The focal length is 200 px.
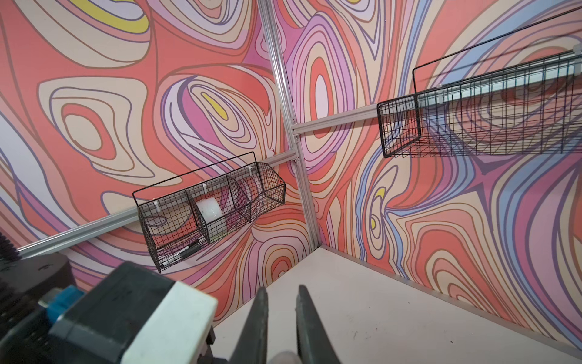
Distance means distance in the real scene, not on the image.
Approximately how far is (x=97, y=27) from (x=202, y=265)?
2.092ft

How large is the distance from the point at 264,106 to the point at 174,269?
0.573m

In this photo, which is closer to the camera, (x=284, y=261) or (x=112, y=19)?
(x=112, y=19)

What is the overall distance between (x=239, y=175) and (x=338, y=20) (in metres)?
0.498

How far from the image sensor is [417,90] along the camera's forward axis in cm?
45.4

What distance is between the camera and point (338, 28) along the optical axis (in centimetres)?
55.9

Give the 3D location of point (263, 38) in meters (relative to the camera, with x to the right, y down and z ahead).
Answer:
(-0.054, -0.476, 0.726)

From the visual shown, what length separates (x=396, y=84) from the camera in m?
0.485

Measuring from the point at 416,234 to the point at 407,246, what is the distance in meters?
0.050

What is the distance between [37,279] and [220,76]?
65.3 cm

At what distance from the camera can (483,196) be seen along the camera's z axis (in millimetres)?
416

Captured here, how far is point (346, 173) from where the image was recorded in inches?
26.64

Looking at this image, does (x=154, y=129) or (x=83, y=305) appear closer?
(x=83, y=305)

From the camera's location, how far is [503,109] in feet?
1.183

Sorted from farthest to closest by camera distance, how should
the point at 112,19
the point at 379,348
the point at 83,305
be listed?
1. the point at 112,19
2. the point at 379,348
3. the point at 83,305

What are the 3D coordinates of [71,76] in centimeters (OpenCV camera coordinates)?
(-46.7, -22.3, 46.0)

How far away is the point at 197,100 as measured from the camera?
0.611 metres

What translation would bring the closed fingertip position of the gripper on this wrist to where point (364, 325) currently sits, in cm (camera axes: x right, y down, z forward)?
(20.5, 27.1, 38.9)

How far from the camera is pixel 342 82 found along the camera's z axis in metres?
0.593

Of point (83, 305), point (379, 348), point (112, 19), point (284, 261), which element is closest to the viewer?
point (83, 305)

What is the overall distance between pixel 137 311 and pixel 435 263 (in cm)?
65.8

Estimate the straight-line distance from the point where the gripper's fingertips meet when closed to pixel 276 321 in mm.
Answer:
559

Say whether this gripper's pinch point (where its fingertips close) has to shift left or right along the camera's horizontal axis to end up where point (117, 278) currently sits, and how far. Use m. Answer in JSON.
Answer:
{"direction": "left", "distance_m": 0.063}

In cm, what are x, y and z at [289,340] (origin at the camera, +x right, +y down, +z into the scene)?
(2.7, 36.4, 49.9)

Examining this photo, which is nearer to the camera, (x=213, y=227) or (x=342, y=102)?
(x=213, y=227)

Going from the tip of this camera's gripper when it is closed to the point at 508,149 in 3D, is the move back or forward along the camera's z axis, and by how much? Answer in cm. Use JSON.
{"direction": "forward", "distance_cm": 27.8}

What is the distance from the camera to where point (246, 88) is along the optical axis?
69.6 centimetres
